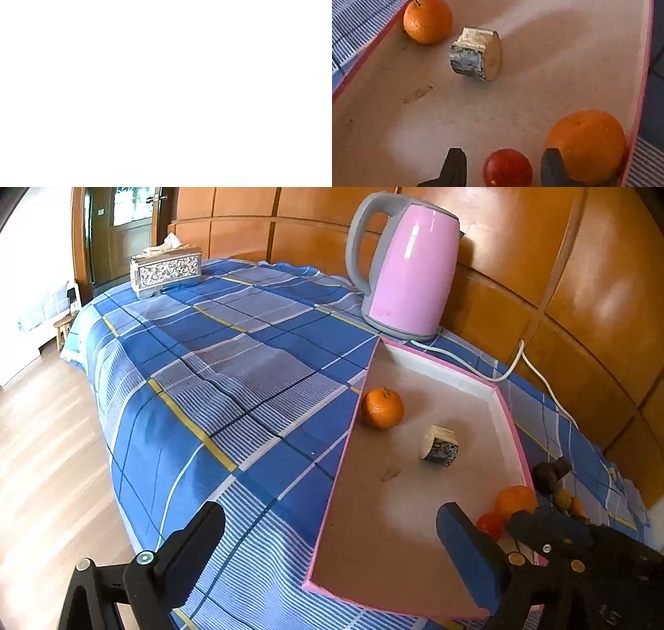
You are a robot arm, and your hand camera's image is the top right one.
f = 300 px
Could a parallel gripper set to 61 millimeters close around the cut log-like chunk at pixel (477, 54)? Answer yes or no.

Yes

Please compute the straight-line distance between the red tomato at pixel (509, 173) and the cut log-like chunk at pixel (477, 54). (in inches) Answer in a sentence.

Between the red tomato at pixel (509, 173) and the cut log-like chunk at pixel (477, 54), the distance is 3.0 inches.

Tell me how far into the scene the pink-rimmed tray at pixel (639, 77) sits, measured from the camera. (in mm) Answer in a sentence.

The z-distance from the camera to the pink-rimmed tray at pixel (639, 77) is 162 millimeters.

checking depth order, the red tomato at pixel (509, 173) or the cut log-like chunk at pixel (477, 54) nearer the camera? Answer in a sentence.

Measured from the camera, the closer of the red tomato at pixel (509, 173) and the cut log-like chunk at pixel (477, 54) is the red tomato.

